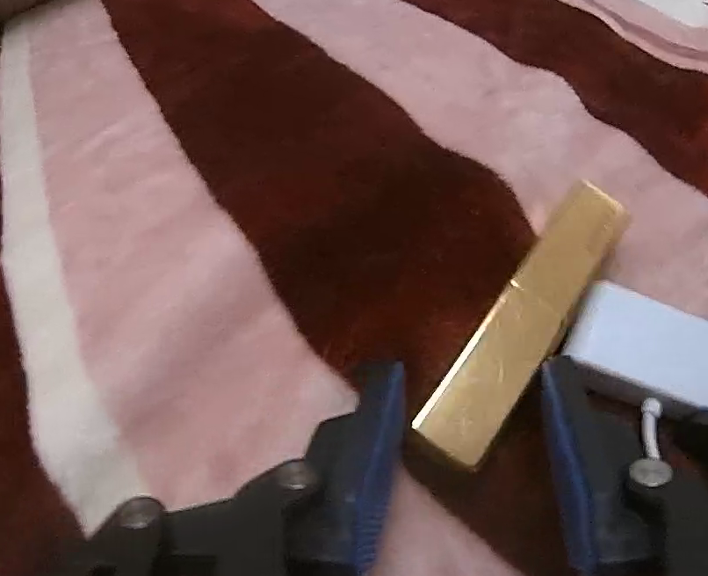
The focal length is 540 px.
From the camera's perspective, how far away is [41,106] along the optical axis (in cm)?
22.3

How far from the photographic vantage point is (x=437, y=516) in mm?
114

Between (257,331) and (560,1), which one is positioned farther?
(560,1)

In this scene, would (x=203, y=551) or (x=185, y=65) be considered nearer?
(x=203, y=551)

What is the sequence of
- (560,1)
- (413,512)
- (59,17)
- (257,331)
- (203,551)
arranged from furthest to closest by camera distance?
(59,17) > (560,1) > (257,331) > (413,512) > (203,551)

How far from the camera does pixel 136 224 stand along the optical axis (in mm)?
163

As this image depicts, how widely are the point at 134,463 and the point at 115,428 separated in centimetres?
1.1

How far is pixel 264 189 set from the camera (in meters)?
0.166

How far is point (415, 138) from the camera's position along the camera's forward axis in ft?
0.574

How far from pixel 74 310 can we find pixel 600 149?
179mm

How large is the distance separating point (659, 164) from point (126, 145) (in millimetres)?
199

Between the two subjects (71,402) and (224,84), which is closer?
(71,402)

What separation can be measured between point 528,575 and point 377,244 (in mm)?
95

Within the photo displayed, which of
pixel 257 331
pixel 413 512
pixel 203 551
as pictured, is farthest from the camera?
pixel 257 331

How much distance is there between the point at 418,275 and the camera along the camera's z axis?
0.144 meters

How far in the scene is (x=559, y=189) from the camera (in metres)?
0.157

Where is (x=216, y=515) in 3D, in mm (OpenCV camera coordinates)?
(-25, 38, 83)

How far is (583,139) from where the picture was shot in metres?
0.169

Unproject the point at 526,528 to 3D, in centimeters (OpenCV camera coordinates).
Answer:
(3.6, 5.6, 11.0)

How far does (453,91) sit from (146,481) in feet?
0.544

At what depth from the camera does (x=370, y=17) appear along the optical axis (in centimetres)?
23.5

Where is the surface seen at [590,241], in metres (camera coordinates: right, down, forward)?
(0.063, -0.012, 0.134)

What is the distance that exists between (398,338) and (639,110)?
13.6 centimetres
